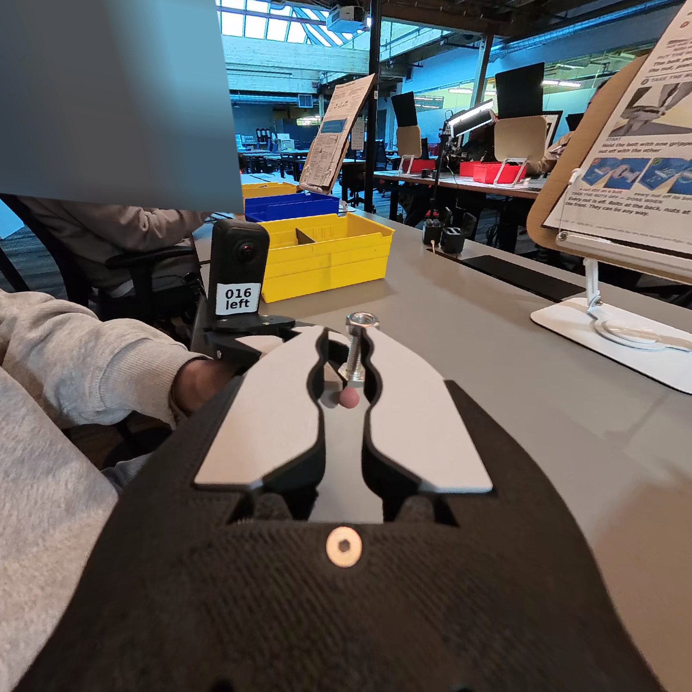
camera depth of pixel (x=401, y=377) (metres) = 0.097
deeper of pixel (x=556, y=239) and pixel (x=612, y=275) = pixel (x=612, y=275)
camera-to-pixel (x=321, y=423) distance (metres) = 0.081
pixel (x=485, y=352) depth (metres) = 0.418
